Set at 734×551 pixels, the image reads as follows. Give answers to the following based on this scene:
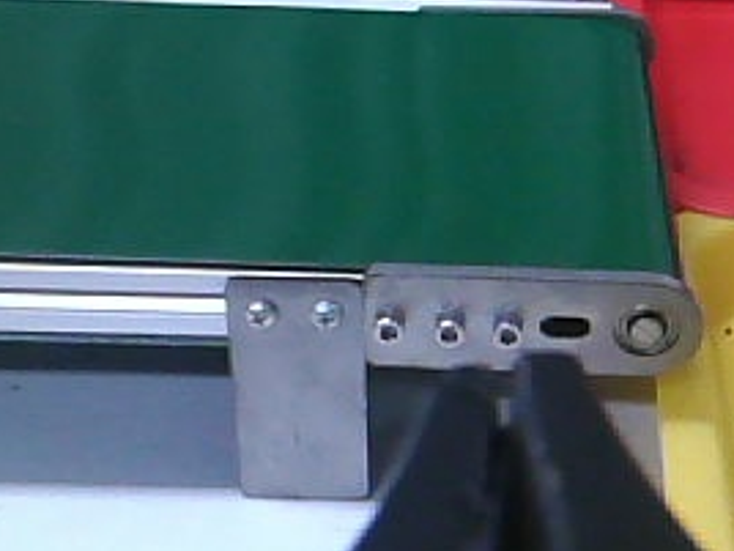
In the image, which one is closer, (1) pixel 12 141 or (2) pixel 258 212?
(2) pixel 258 212

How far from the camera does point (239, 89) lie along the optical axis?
1.328ft

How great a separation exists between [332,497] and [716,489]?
0.101 meters

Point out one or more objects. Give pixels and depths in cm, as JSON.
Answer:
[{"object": "long green belt", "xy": [127, 132], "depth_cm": 38.4}, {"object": "metal end bracket", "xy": [305, 376], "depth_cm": 34.3}]

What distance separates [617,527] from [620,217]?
10.33 inches

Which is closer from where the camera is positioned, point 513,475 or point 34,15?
point 513,475

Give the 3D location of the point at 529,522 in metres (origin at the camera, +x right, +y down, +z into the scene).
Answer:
(0.011, 0.016, 0.090)

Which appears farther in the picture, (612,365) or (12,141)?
(12,141)

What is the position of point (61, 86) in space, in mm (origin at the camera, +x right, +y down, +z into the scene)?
(-90, -56, 408)

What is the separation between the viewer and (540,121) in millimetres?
384

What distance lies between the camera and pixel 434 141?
377mm

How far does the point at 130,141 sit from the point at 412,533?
0.305m

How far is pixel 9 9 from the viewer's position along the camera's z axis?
45.1 centimetres

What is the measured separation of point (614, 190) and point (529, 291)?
48 millimetres

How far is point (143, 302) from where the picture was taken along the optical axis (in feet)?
1.109

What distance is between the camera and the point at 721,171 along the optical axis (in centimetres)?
48.5

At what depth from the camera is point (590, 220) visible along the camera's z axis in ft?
1.121

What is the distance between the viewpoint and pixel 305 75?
1.348 ft
